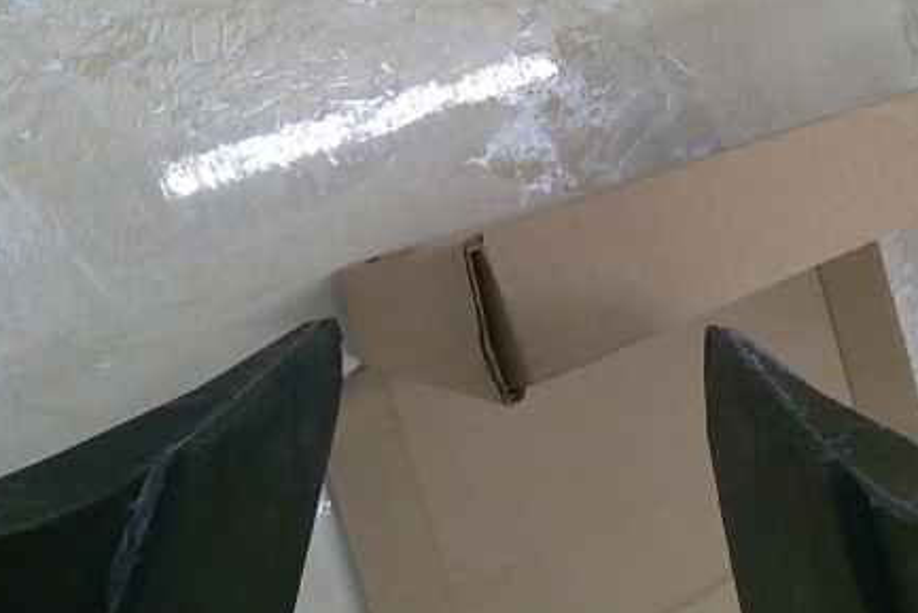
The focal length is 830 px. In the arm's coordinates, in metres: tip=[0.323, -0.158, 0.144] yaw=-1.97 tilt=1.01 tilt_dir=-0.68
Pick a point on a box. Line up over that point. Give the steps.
Box: at (539, 544)
Going straight down, the gripper lands at: (519, 338)
Gap right in the image: about 0.065 m
Gap up in the image: about -0.079 m
Image right, in the arm's axes = (cos(yaw), sin(yaw)) = (cos(-1.97), sin(-1.97)) = (-0.389, -0.921)
Image up, in the arm's axes = (-sin(yaw), cos(yaw)) = (0.921, -0.389)
Move = gap right * image right + gap up * image up = 0.065 * (-0.389, -0.921) + (-0.079) * (0.921, -0.389) = (-0.098, -0.029) m
New position = tip + move = (0.323, -0.158) + (-0.098, -0.029) = (0.225, -0.187) m
Distance to move = sqrt((-0.098)^2 + (-0.029)^2) = 0.102 m
Lined up before the move (within 0.02 m)? 0.102 >= 0.02, so no
